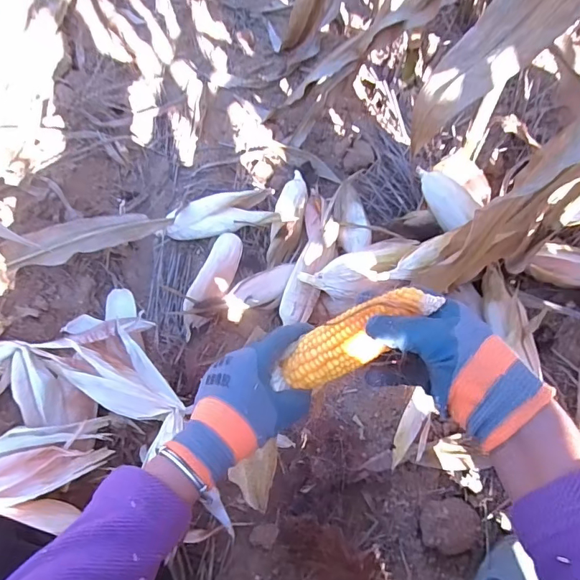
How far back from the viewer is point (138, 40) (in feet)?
3.847

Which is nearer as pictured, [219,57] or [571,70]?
[571,70]

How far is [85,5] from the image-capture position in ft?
3.982

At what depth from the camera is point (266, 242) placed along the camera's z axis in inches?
35.68

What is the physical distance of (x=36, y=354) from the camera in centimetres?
71.0

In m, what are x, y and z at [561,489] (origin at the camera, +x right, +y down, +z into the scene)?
(0.169, 0.124, 0.273)

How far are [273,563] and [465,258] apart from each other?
53.4cm

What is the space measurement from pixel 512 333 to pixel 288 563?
501 mm

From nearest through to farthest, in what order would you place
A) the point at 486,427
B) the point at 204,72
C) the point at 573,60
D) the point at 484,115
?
1. the point at 486,427
2. the point at 573,60
3. the point at 484,115
4. the point at 204,72

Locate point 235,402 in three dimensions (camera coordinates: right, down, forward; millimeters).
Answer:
(-44, 90, 353)

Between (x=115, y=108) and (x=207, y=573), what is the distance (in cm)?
99.8

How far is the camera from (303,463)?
2.329ft

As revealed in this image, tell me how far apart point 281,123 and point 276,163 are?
135 mm

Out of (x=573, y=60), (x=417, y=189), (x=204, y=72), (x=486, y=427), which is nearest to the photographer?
(x=486, y=427)

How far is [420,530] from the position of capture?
67.5 centimetres

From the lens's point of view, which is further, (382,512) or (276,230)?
(276,230)

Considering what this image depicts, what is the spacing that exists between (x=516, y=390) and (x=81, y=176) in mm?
926

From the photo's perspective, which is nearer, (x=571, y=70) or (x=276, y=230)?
(x=571, y=70)

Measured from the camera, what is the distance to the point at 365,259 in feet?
2.453

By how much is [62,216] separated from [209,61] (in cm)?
58.4

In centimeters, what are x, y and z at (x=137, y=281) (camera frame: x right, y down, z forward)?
(-30.9, -1.7, 89.0)

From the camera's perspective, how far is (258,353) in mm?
373

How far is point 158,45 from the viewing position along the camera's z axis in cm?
119.6
